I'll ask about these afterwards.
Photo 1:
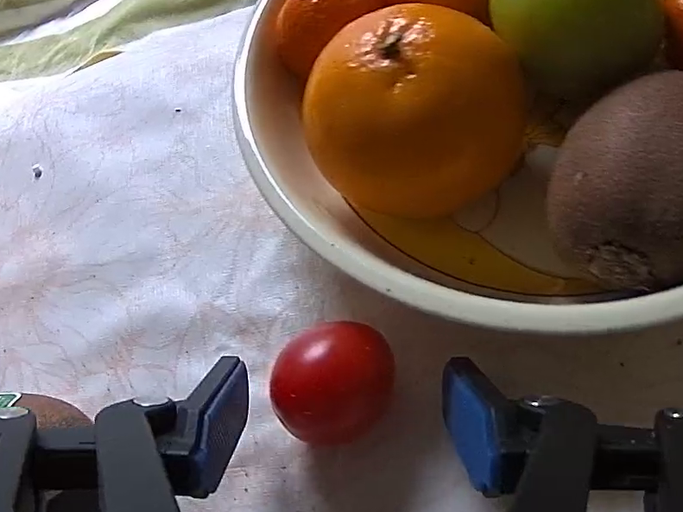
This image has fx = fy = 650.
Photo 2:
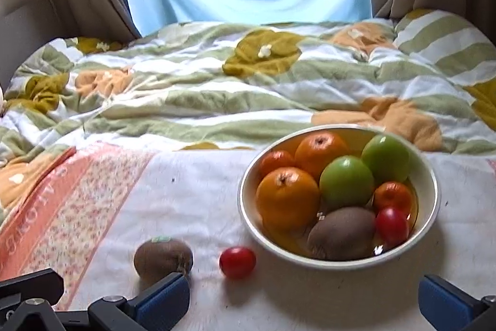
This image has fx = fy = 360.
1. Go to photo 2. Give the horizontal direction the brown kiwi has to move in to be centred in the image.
left
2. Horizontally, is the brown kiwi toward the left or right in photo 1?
right
